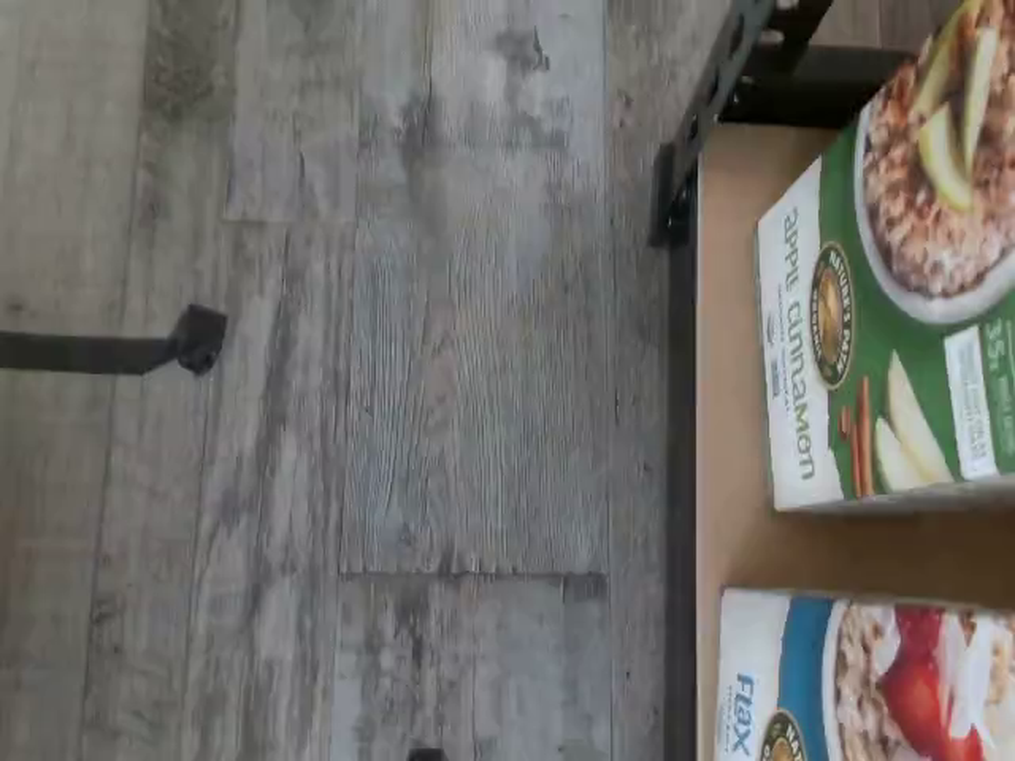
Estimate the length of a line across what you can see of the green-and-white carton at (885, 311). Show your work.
Real span ≈ 12.5 cm
Opposite edges: (885, 86), (885, 500)
Span in pixels = 500 - 86 = 414 px
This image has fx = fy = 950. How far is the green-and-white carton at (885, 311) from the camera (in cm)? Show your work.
Depth = focal length × real span / span in pixels = 950 × 12.5 / 414 = 28.7 cm
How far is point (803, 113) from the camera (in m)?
0.416
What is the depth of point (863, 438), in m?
0.304
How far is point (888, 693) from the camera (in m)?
0.248
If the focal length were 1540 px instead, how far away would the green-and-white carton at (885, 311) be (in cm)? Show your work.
Depth = focal length × real span / span in pixels = 1540 × 12.5 / 414 = 46.5 cm
